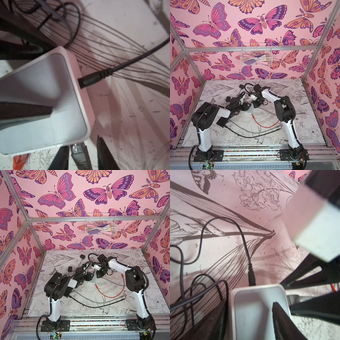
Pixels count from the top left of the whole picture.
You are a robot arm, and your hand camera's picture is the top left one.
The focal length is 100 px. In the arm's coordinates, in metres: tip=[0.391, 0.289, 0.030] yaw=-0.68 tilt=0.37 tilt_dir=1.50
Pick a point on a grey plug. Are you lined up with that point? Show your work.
Grey plug: pixel (81, 160)
Spot straight below the gripper: (81, 144)
Error right in the image: about 0.002 m
Error up in the image: about -0.009 m
Image right, in the arm's axes = (cos(yaw), sin(yaw)) = (cos(-0.68), sin(-0.68)) = (0.778, -0.629)
Image up, in the arm's axes = (-sin(yaw), cos(yaw)) = (0.629, 0.778)
Move = error right * image right + error up * image up = 0.002 * (0.778, -0.629) + (-0.009) * (0.629, 0.778) = (-0.004, -0.008) m
Goal = tip + move = (0.391, 0.289) + (-0.004, -0.008) = (0.387, 0.281) m
Distance to move = sqrt((-0.004)^2 + (-0.008)^2) = 0.009 m
Lined up (within 0.02 m)? 0.009 < 0.02, so yes
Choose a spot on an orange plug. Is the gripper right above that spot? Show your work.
Orange plug: pixel (18, 160)
Spot straight below the gripper: (81, 144)
Error right in the image: about -0.083 m
Error up in the image: about -0.043 m
Image right, in the arm's axes = (cos(yaw), sin(yaw)) = (cos(-0.68), sin(-0.68)) = (0.778, -0.629)
Image up, in the arm's axes = (-sin(yaw), cos(yaw)) = (0.629, 0.778)
Move = error right * image right + error up * image up = -0.083 * (0.778, -0.629) + (-0.043) * (0.629, 0.778) = (-0.092, 0.019) m
Goal = tip + move = (0.391, 0.289) + (-0.092, 0.019) = (0.299, 0.308) m
Distance to move = sqrt((-0.092)^2 + 0.019^2) = 0.094 m
Lined up (within 0.02 m)? 0.094 >= 0.02, so no
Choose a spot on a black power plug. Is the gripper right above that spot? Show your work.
Black power plug: pixel (91, 79)
Spot straight below the gripper: (81, 144)
Error right in the image: about 0.008 m
Error up in the image: about 0.058 m
Image right, in the arm's axes = (cos(yaw), sin(yaw)) = (cos(-0.68), sin(-0.68)) = (0.778, -0.629)
Image up, in the arm's axes = (-sin(yaw), cos(yaw)) = (0.629, 0.778)
Move = error right * image right + error up * image up = 0.008 * (0.778, -0.629) + 0.058 * (0.629, 0.778) = (0.043, 0.040) m
Goal = tip + move = (0.391, 0.289) + (0.043, 0.040) = (0.434, 0.329) m
Distance to move = sqrt(0.043^2 + 0.040^2) = 0.059 m
Lined up (within 0.02 m)? 0.059 >= 0.02, so no
